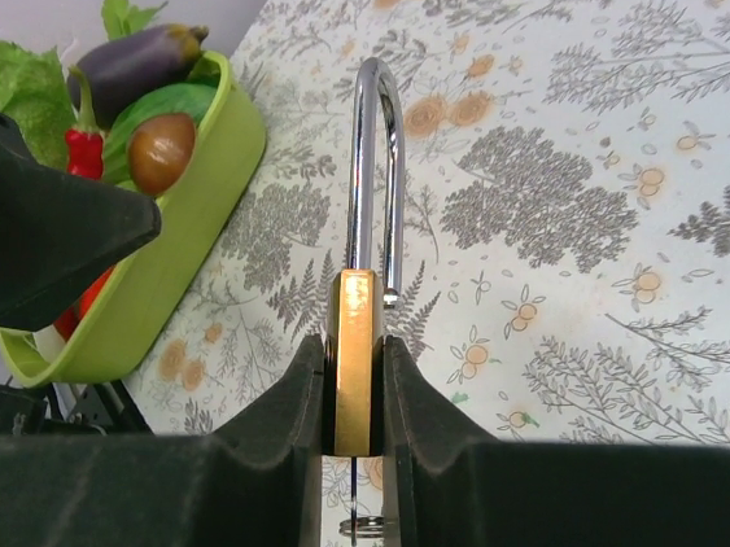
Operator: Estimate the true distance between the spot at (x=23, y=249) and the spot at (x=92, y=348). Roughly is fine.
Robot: 0.28 meters
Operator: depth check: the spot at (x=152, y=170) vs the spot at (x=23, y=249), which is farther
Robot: the spot at (x=152, y=170)
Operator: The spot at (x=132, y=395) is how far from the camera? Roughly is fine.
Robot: 0.47 meters
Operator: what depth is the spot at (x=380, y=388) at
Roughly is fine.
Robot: 0.12 meters
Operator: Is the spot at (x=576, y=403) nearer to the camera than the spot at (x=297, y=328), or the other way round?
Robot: the spot at (x=576, y=403)
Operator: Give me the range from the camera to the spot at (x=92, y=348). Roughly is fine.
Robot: 0.43 meters
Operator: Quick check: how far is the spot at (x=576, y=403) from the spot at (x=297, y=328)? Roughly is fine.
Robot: 0.21 meters
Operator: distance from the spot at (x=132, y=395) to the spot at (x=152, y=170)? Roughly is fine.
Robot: 0.21 meters
